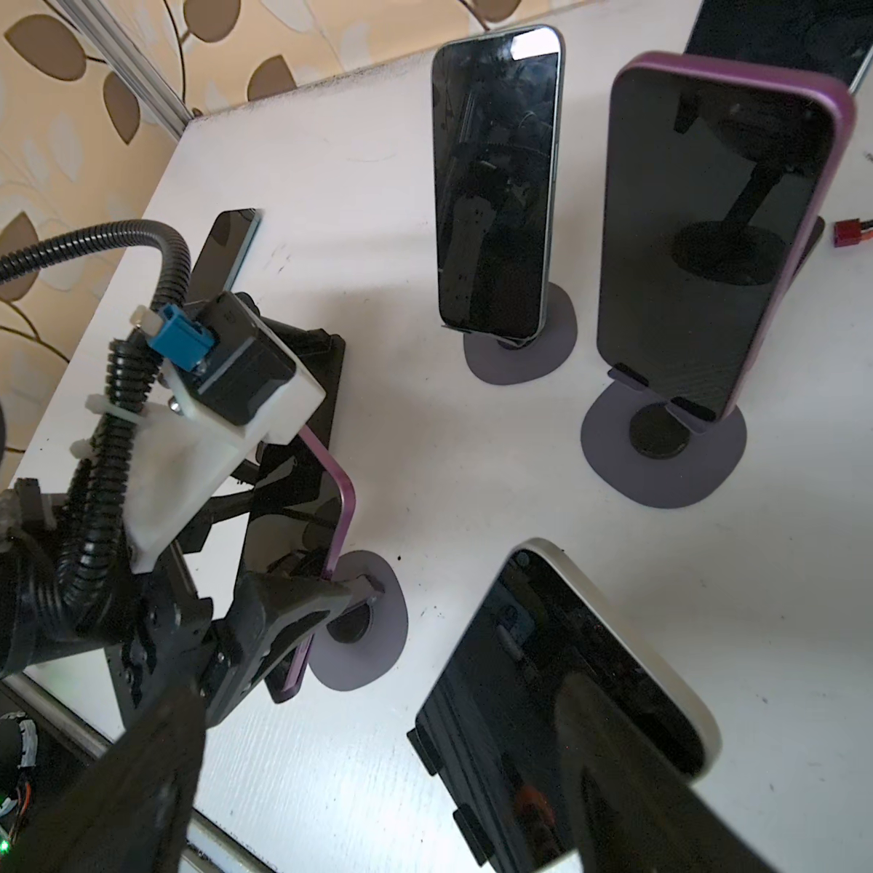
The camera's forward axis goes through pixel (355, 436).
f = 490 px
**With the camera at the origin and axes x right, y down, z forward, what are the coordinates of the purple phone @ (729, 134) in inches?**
(4.2, -3.2, 5.8)

